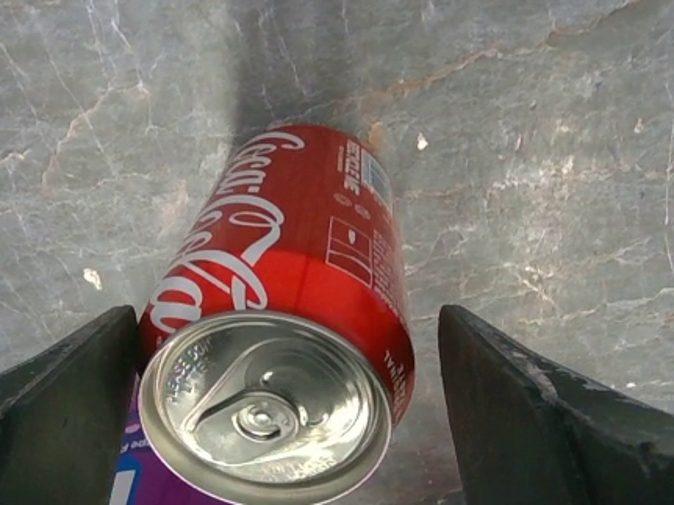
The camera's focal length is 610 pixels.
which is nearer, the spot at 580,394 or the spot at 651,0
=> The spot at 580,394
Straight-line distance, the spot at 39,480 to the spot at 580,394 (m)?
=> 0.082 meters
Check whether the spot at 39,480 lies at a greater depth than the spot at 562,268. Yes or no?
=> No
